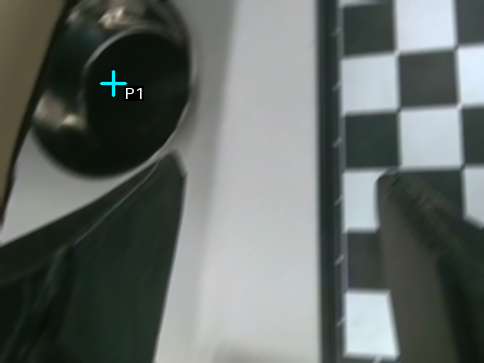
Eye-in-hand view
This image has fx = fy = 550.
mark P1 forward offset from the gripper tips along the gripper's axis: 0.207 meters
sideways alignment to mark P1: 0.133 meters left
